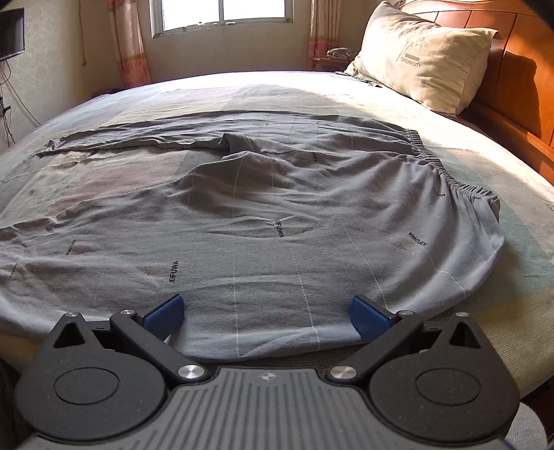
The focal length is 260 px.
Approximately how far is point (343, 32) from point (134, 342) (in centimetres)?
267.6

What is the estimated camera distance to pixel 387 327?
0.090 meters

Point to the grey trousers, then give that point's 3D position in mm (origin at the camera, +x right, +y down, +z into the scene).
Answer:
(277, 208), at (7, -25, 216)

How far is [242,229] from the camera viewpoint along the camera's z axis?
0.645 ft

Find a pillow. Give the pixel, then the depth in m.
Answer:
(426, 59), 0.519 m

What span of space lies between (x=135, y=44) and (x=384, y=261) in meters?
2.797

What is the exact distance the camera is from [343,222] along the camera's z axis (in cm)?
20.1

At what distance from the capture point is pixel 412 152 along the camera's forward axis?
297 mm

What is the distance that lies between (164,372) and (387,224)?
0.643 feet

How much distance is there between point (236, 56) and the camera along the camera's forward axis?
1996 millimetres

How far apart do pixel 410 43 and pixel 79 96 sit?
2710mm

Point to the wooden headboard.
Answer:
(519,87)

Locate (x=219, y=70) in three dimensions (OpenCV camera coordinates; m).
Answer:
(-0.480, -1.617, 2.073)

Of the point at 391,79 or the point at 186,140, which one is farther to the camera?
the point at 391,79

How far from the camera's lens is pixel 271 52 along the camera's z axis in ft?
6.474

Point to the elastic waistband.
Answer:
(443, 173)

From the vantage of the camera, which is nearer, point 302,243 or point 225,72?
point 302,243

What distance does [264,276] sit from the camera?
0.534 feet

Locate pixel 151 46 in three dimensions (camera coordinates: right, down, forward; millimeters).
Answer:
(-1179, -1929, 1864)

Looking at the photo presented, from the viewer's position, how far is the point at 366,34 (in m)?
0.784
